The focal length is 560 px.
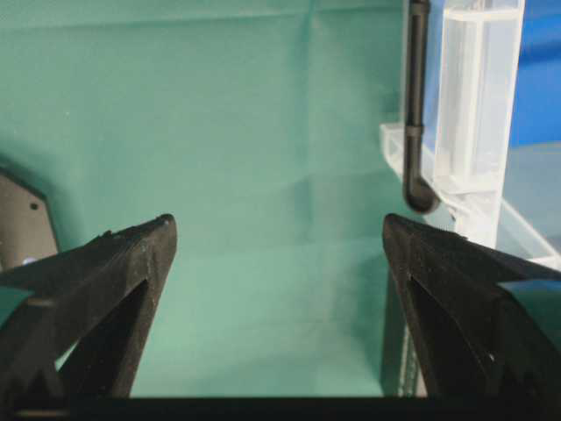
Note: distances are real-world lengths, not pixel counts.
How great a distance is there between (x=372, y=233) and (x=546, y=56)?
170mm

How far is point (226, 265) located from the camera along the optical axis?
1.395 ft

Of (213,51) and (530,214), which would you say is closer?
(213,51)

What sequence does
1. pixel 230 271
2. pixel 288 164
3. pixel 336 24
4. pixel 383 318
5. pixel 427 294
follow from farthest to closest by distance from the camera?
1. pixel 383 318
2. pixel 230 271
3. pixel 288 164
4. pixel 336 24
5. pixel 427 294

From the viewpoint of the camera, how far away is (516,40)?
0.686 feet

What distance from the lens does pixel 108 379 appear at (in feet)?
0.41

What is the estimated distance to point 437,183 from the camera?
0.24 meters

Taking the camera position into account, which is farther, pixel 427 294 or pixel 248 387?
pixel 248 387

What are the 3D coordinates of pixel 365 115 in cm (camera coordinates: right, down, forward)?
(6.4, -6.2, 38.2)

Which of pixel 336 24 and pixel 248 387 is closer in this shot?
pixel 336 24

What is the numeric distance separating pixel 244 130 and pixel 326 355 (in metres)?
0.21

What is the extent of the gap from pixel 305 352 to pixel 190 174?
7.32 inches

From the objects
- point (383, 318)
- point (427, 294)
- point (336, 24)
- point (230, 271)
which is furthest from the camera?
point (383, 318)

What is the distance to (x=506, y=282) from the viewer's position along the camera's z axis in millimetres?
105

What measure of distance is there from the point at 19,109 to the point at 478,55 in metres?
0.28

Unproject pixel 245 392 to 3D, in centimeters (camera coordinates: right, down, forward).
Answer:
(-2.2, 16.1, 48.4)

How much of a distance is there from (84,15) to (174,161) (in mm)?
108

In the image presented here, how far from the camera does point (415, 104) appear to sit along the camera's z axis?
282mm

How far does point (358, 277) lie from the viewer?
441 millimetres

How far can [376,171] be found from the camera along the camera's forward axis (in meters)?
0.40

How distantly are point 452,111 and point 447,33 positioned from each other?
31 mm

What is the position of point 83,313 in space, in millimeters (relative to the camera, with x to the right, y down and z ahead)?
(-35, 20, 103)

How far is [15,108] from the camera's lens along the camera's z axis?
360 millimetres
